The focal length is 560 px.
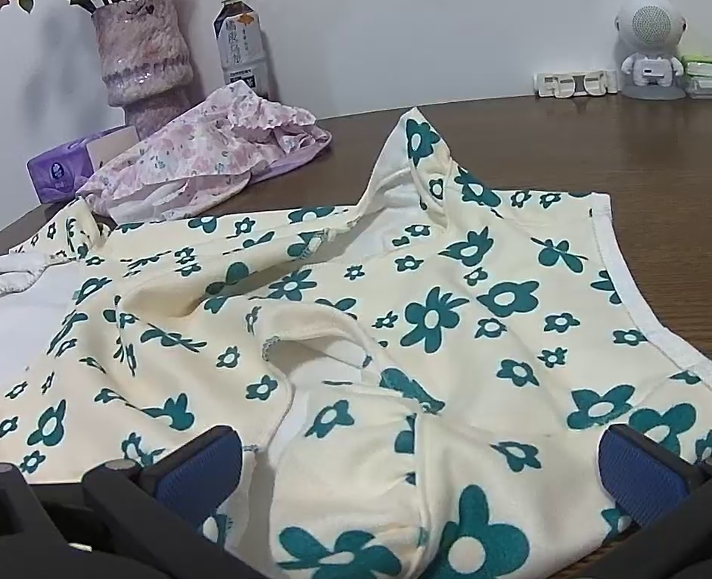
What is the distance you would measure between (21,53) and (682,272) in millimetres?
1117

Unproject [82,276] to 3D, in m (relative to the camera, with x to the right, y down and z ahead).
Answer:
(-0.196, -0.009, 0.371)

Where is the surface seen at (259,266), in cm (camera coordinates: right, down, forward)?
(-5.3, -1.3, 30.5)

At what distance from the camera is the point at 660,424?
148 millimetres

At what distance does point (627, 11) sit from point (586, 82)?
0.106 m

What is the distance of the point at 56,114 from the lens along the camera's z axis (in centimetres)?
92.0

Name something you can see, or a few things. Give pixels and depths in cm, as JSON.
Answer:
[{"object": "small dress", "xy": [424, 328], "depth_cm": 23.8}, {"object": "crumpled pink garment", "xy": [212, 154], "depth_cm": 50.6}]

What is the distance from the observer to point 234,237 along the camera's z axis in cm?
37.0

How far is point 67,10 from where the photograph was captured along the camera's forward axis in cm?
81.6

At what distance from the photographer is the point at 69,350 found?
10.18 inches

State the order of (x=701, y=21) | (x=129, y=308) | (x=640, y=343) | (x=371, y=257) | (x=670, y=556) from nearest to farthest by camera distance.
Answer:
(x=670, y=556) → (x=640, y=343) → (x=129, y=308) → (x=371, y=257) → (x=701, y=21)

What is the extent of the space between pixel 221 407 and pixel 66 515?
13.5cm

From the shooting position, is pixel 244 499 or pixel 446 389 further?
pixel 446 389

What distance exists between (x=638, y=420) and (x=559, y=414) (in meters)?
0.027

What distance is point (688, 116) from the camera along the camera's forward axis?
49.4 cm

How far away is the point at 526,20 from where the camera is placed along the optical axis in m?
0.647

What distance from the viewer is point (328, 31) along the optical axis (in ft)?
2.384

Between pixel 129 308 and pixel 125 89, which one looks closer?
pixel 129 308
